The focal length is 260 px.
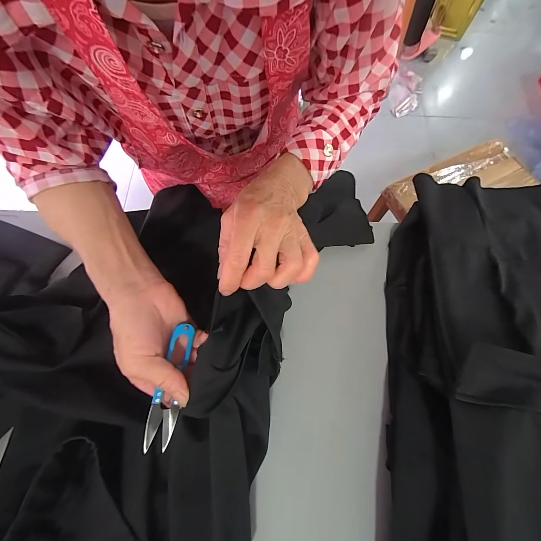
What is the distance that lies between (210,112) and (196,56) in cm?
6.4

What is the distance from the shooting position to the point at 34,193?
0.814ft

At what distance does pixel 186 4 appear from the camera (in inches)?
6.49

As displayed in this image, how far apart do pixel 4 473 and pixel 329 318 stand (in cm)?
40.0

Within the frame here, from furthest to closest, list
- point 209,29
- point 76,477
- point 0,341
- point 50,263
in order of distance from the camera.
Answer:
1. point 50,263
2. point 76,477
3. point 0,341
4. point 209,29

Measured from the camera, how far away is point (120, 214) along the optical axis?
0.275 m

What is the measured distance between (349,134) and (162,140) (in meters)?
0.195

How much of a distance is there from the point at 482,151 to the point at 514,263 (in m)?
0.603

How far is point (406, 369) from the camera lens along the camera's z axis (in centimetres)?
28.9

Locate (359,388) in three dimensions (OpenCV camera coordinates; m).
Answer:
(0.113, 0.149, 0.327)

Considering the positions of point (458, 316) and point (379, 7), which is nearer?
point (379, 7)

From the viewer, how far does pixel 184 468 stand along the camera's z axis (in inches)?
9.81

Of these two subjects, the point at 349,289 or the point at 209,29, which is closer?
the point at 209,29

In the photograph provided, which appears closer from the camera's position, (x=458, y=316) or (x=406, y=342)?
(x=458, y=316)

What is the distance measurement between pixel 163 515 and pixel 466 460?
0.885ft

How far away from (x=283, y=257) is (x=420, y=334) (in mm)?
194

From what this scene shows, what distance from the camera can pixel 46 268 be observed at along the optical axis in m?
0.361

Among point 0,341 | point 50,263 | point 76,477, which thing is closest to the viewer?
point 0,341

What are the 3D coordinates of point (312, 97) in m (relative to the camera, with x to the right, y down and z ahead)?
(0.047, -0.192, 0.288)

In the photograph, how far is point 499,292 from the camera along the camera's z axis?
28.8cm

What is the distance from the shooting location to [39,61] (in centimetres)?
19.7

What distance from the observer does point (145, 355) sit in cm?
20.2

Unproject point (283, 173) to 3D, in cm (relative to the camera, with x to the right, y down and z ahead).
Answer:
(1.2, -9.4, 25.0)
